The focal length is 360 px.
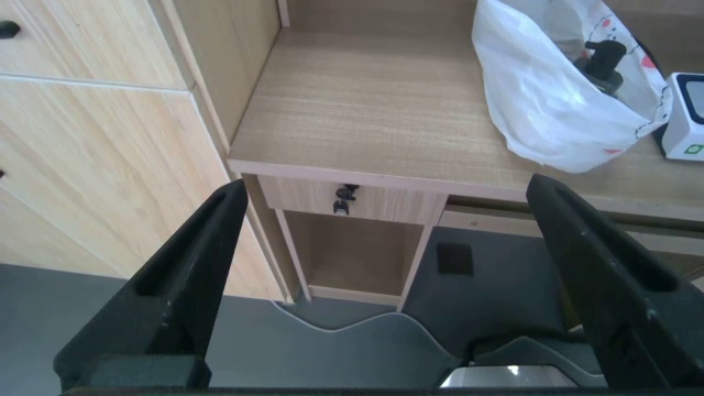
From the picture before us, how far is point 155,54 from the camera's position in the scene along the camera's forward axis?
1.233ft

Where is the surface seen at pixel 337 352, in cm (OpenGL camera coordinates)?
(-3.0, -41.8, -104.2)

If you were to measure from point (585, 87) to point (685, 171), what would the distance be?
234mm

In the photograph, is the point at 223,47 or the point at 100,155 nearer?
the point at 223,47

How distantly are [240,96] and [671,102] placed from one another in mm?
559

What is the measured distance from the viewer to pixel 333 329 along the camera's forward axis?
107.8 cm

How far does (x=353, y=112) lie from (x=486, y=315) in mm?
822

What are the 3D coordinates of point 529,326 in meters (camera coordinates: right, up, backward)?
(0.536, -0.357, -1.076)

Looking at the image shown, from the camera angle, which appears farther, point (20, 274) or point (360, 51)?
point (20, 274)

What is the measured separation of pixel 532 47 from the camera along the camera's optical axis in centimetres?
47.2

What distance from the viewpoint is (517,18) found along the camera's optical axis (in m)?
0.495

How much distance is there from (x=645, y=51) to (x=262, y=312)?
1.049 m

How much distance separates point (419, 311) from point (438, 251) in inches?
8.44

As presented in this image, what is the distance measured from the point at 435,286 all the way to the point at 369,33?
2.557 ft

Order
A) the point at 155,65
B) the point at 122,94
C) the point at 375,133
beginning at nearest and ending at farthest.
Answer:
the point at 155,65, the point at 122,94, the point at 375,133

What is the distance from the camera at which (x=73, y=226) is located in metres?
0.756

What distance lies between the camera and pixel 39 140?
1.711 ft

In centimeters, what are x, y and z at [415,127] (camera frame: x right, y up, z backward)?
(9.9, 11.5, -53.9)

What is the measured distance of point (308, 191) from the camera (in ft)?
1.828

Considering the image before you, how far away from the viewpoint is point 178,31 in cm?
37.1

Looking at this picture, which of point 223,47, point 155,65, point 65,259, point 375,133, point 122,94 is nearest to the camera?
point 155,65

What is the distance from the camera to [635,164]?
1.657 feet

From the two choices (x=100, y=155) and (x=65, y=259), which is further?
(x=65, y=259)
